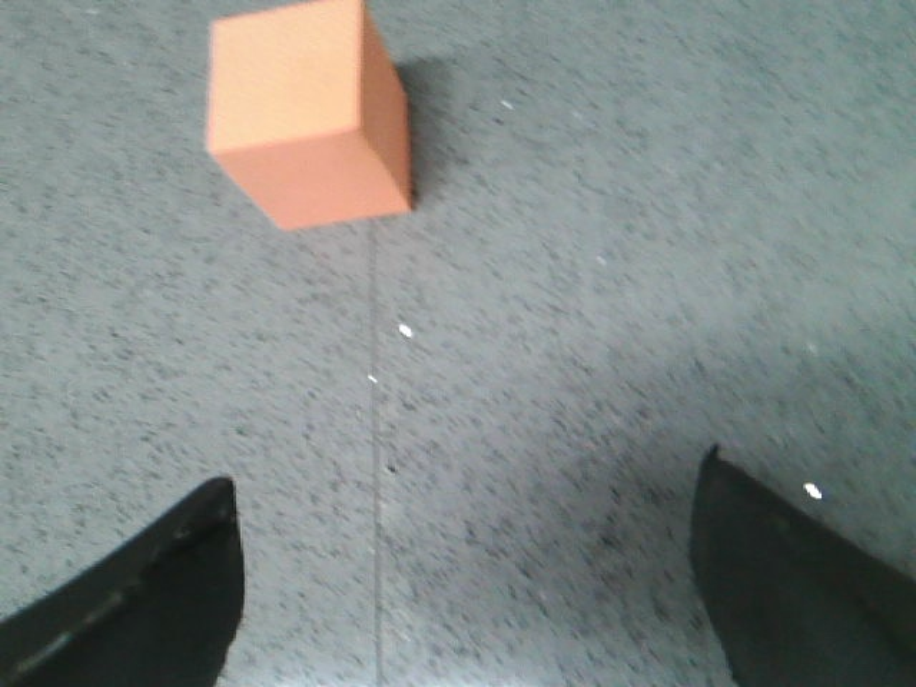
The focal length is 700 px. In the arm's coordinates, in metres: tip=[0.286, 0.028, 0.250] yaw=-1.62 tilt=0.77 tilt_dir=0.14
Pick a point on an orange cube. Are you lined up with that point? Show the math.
Orange cube: at (307, 122)
Where the gripper would land if it went straight down: (548, 570)
Error right in the picture ≈ -0.070 m
Error up in the picture ≈ 0.152 m
Picture right, in the arm's axes = (cos(yaw), sin(yaw)) = (cos(-1.62), sin(-1.62)) = (-0.049, -0.999)
Picture up, in the arm's axes = (-sin(yaw), cos(yaw)) = (0.999, -0.049)
Move = error right × picture right + error up × picture up = -0.070 × (-0.049, -0.999) + 0.152 × (0.999, -0.049) = (0.155, 0.062) m
Goal = tip + move = (0.286, 0.028) + (0.155, 0.062) = (0.441, 0.090) m
Distance to move = √(0.155² + 0.062²) = 0.167 m
Lined up (within 0.02 m)? 0.167 ≥ 0.02, so no
